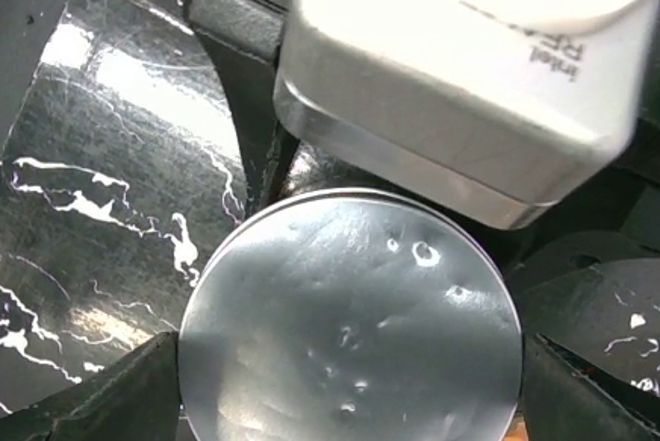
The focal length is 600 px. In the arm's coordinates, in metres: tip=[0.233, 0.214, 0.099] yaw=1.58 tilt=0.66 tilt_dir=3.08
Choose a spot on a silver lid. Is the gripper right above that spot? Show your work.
Silver lid: pixel (350, 352)
Spot straight below the gripper: (351, 349)
Offset right in the picture ≈ -0.001 m
Offset up in the picture ≈ 0.003 m
Picture right, in the arm's axes = (cos(yaw), sin(yaw)) = (cos(1.58), sin(1.58)) = (-0.009, 1.000)
Picture up, in the arm's axes = (-sin(yaw), cos(yaw)) = (-1.000, -0.009)
Move = offset right × picture right + offset up × picture up = -0.001 × (-0.009, 1.000) + 0.003 × (-1.000, -0.009) = (-0.003, -0.001) m
New position = tip + move = (0.233, 0.214) + (-0.003, -0.001) = (0.230, 0.213) m
Length of the move = √((-0.003)² + (-0.001)²) = 0.003 m
Lined up (within 0.02 m)? 0.003 < 0.02, so yes
